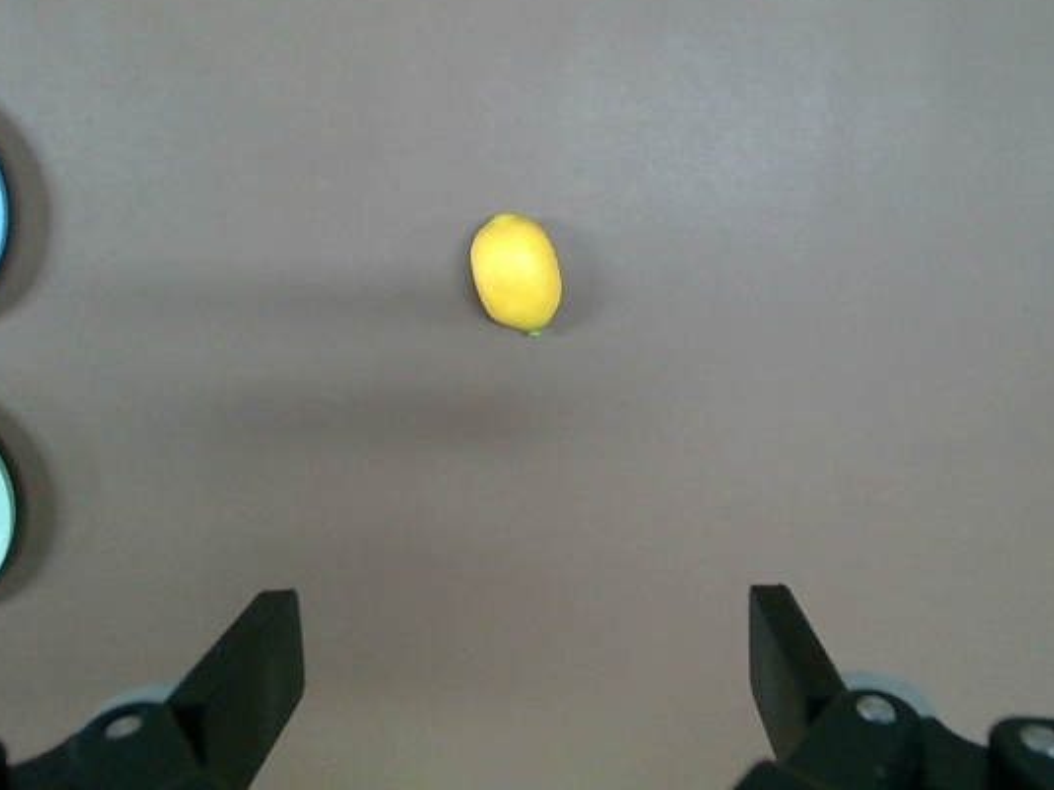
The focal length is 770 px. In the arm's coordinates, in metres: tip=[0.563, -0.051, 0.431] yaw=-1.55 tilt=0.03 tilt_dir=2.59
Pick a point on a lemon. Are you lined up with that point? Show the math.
Lemon: at (517, 272)
Going straight down, the gripper lands at: (567, 319)
Error right in the image ~ -0.033 m
Error up in the image ~ 0.041 m
Image right, in the arm's axes = (cos(yaw), sin(yaw)) = (cos(-1.55), sin(-1.55)) = (0.021, -1.000)
Image up, in the arm's axes = (-sin(yaw), cos(yaw)) = (1.000, 0.021)
Move = error right * image right + error up * image up = -0.033 * (0.021, -1.000) + 0.041 * (1.000, 0.021) = (0.040, 0.034) m
New position = tip + move = (0.563, -0.051) + (0.040, 0.034) = (0.603, -0.017) m
Length of the move = sqrt(0.040**2 + 0.034**2) = 0.052 m
Lined up (within 0.02 m)? 0.052 >= 0.02, so no
